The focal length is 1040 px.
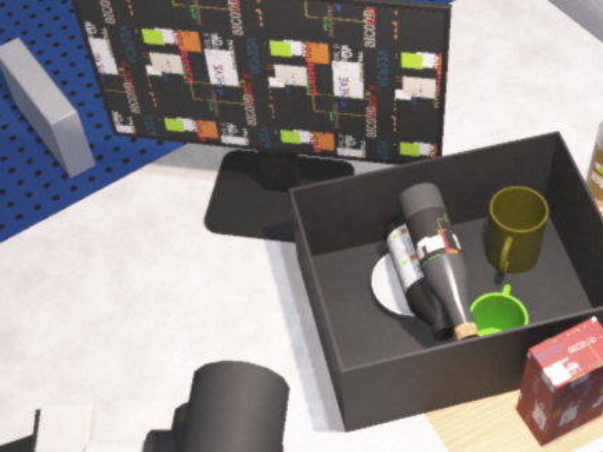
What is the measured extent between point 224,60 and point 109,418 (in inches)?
20.41

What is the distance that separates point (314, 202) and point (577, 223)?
379 mm

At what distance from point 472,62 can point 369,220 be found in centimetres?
43.5

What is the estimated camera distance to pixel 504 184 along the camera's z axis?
61.27 inches

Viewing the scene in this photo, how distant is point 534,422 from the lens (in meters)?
1.367

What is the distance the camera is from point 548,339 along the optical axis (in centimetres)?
133.6

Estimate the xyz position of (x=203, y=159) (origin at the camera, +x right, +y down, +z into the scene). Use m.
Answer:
(-0.160, -0.109, 1.727)

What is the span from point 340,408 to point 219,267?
31.9 centimetres

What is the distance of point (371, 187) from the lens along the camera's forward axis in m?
1.489

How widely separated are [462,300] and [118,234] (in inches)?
22.84

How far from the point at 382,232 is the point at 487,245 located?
0.160 meters

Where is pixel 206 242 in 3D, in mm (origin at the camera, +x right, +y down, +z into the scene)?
(-146, 26, 1624)

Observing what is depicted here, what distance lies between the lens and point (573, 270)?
1.544 meters

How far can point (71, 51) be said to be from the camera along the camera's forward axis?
9.427 ft

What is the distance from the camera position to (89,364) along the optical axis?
4.947ft

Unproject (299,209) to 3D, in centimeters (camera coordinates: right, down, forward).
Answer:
(-0.3, -2.4, 149.2)

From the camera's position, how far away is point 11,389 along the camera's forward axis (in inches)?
58.75

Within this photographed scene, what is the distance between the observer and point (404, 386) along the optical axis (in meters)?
1.347
